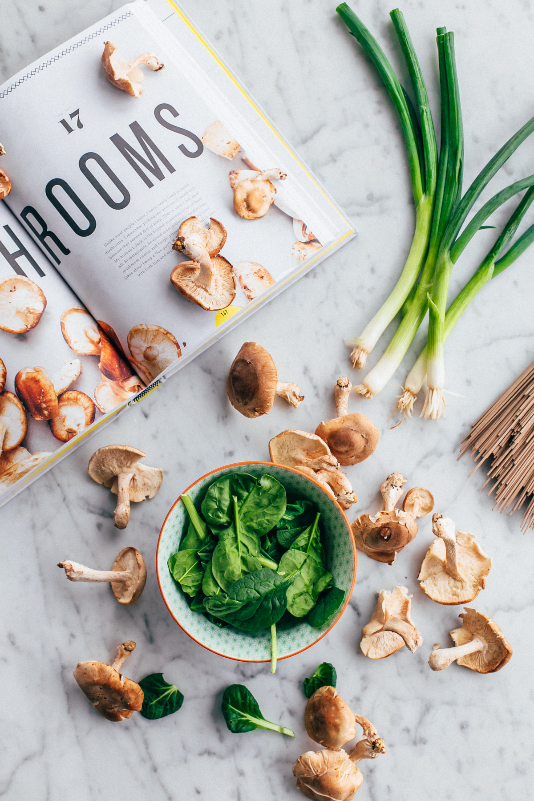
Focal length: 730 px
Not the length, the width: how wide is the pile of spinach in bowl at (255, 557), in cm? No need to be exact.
That'd be about 12 centimeters.

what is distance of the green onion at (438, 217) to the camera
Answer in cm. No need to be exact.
Maybe 53 centimeters.

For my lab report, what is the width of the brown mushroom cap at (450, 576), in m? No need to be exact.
It measures about 0.05 meters.

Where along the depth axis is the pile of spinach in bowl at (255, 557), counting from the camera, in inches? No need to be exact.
The depth is 19 inches.

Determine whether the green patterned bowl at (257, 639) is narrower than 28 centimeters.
yes

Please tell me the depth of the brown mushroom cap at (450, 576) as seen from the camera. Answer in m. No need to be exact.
I'd estimate 0.52 meters.

